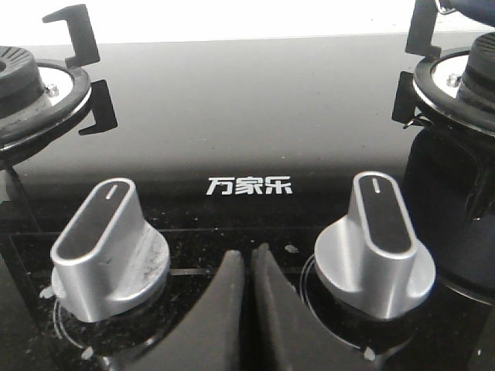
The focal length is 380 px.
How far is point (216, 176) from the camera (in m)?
0.234
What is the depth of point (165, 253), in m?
0.157
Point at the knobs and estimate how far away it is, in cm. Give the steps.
Pixel: (109, 250)
Endpoints: (77, 209), (133, 308)
Size in pixels = sqrt((133 - 77)^2 + (308 - 209)^2) = 114 px
True size: about 4.3 cm
Depth = focal length * true size / size in pixels = 380 * 4.3 / 114 = 14.3 cm
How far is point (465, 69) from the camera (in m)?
0.282
